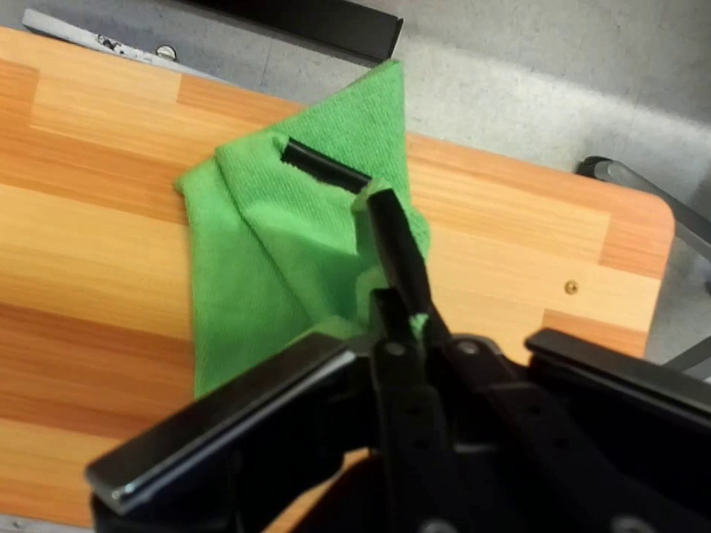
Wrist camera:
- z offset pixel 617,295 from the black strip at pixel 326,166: 0.05 m.
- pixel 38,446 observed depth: 0.28 m.
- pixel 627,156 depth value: 0.97 m.
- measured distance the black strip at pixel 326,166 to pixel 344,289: 0.07 m.
